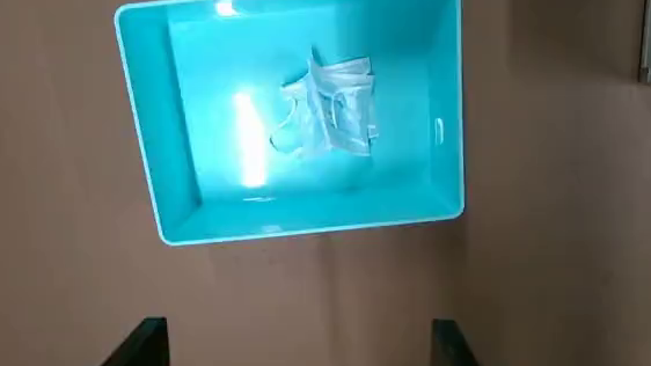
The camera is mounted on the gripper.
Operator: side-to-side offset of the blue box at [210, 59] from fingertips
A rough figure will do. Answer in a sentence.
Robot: For the fingers to line up with the blue box at [210, 59], the hand should shift 133 mm left.
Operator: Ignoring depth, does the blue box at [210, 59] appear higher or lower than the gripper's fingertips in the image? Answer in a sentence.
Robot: The blue box at [210, 59] is higher in the image.
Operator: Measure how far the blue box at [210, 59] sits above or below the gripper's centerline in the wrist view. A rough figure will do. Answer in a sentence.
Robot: In the gripper's frame, the blue box at [210, 59]'s up/down displacement from the approach line is 145 mm up.
